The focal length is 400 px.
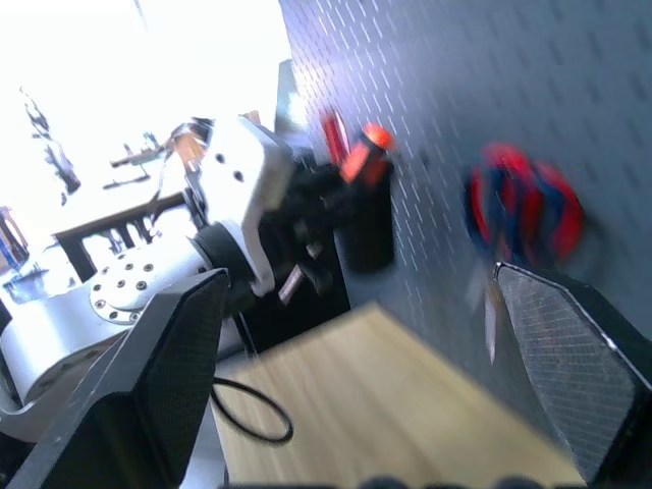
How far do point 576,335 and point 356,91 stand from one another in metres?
0.447

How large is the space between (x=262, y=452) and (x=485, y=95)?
427 millimetres

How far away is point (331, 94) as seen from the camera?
54.1 cm

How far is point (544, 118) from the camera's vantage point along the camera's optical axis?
259 millimetres

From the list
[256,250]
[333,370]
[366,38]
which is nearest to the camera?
[256,250]

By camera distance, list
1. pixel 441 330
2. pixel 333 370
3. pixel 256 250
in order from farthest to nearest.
1. pixel 333 370
2. pixel 441 330
3. pixel 256 250

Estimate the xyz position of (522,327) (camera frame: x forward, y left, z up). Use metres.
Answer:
(0.095, -0.048, -0.020)

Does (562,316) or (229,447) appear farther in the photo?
(229,447)

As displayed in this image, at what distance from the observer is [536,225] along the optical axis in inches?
11.33

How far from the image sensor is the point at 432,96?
1.155 ft

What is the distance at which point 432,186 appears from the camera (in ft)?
1.298

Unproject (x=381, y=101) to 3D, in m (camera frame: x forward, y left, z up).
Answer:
(0.432, -0.065, 0.154)

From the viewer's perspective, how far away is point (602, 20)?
8.26 inches

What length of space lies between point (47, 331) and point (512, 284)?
23.1 centimetres

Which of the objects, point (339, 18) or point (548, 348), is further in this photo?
point (339, 18)

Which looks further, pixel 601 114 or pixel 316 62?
pixel 316 62

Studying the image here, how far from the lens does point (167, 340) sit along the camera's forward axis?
0.235 ft

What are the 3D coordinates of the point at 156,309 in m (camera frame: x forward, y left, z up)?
(0.079, 0.032, -0.013)

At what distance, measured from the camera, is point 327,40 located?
0.498m

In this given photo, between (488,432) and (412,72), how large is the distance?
36.3 centimetres

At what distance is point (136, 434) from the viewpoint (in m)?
0.065

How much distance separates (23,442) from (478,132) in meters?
0.372

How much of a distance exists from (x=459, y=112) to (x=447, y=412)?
1.044 ft
